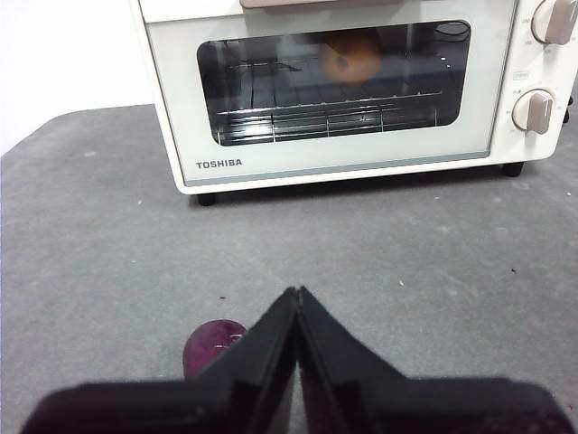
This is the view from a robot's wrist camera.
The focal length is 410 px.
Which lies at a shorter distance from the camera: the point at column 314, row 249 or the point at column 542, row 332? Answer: The point at column 542, row 332.
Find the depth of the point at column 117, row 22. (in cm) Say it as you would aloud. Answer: Sixty-eight centimetres.
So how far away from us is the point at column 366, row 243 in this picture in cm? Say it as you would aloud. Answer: Thirty-five centimetres.
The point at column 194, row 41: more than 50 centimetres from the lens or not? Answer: No.
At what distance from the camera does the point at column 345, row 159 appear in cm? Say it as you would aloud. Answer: Thirty-nine centimetres.
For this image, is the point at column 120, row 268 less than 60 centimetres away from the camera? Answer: Yes.
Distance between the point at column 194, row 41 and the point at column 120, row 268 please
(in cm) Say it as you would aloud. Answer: Nineteen centimetres.
